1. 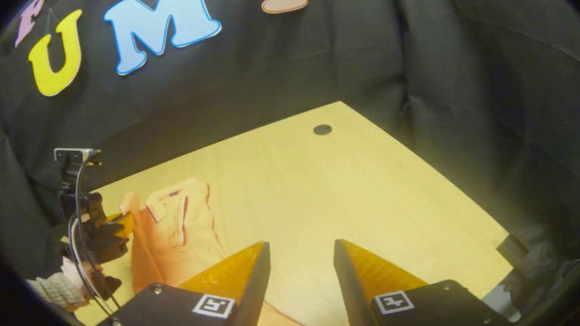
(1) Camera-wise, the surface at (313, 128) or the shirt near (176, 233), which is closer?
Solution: the shirt near (176, 233)
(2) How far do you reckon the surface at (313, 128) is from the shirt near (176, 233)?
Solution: 50.0 cm
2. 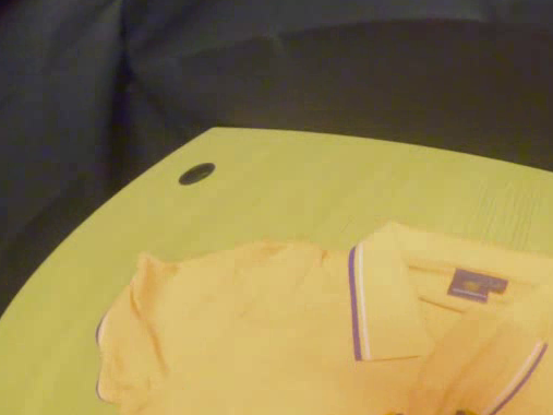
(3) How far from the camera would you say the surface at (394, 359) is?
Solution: 17.4 cm
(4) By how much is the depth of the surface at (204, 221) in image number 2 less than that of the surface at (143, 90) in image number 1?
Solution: 16.3 cm
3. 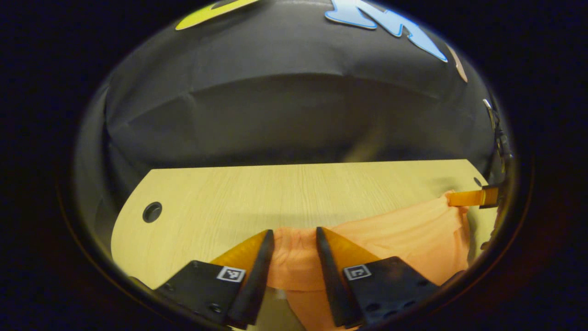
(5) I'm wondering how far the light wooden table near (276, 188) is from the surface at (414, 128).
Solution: 40.4 cm
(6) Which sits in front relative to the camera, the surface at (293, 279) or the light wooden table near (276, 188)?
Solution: the surface at (293, 279)
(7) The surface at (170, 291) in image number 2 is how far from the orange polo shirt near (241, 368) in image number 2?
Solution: 11.3 cm
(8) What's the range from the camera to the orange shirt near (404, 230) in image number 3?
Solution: 14.8 cm
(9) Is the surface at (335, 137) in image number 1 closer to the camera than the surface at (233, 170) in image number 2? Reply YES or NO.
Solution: NO
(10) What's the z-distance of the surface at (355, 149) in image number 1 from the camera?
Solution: 51.6 cm
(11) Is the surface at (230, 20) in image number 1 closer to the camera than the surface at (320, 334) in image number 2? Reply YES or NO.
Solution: NO
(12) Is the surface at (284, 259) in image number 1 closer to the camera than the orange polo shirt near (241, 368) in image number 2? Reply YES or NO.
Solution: NO
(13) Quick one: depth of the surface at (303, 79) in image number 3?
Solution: 23.1 cm
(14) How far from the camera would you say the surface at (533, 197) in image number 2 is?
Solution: 27.9 cm
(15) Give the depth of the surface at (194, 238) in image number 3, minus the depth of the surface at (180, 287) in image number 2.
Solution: -11.7 cm
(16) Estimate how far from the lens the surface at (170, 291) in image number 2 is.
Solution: 28.4 cm
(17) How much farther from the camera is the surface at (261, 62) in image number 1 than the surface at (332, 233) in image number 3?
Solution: 47.3 cm
